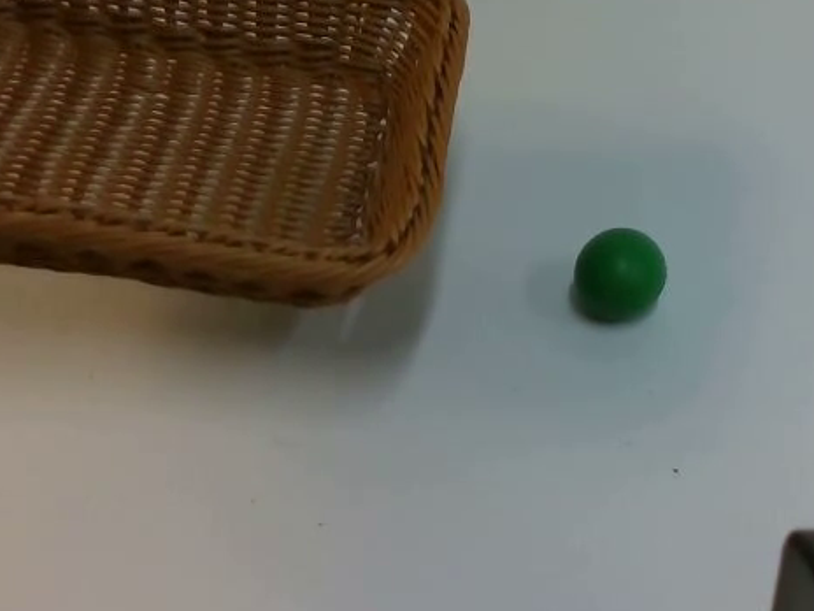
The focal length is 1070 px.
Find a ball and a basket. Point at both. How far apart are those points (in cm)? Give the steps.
Ball: at (621, 276), depth ~ 49.7 cm
Basket: at (151, 109), depth ~ 60.0 cm
Offset across the image ~ 26.4 cm
Depth offset = 60.0 - 49.7 = 10.3 cm
Straight-line distance = sqrt(offset across the image**2 + depth offset**2) = sqrt(26.4**2 + 10.3**2) = 28.3 cm
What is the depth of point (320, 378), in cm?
52.3
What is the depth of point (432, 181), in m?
0.479
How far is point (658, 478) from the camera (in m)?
0.461
